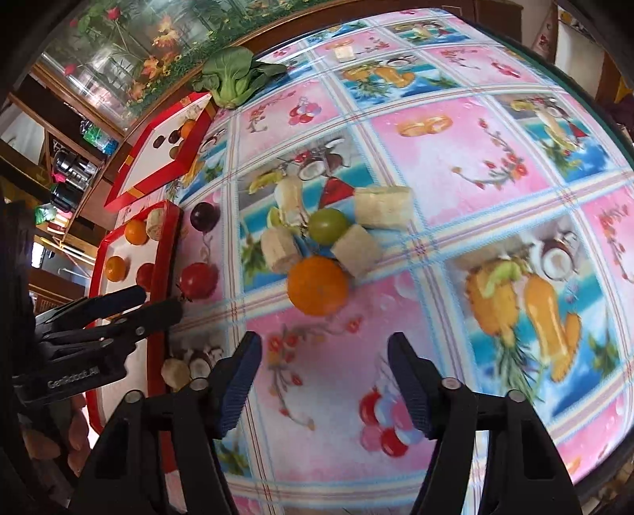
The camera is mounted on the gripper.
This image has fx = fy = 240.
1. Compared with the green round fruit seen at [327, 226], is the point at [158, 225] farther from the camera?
Yes
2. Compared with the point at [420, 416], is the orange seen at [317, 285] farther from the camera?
Yes
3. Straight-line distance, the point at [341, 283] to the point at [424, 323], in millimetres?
About 56 mm
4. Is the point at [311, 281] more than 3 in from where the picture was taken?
Yes
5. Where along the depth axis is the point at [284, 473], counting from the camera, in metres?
About 0.128 m
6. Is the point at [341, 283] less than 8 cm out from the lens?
No
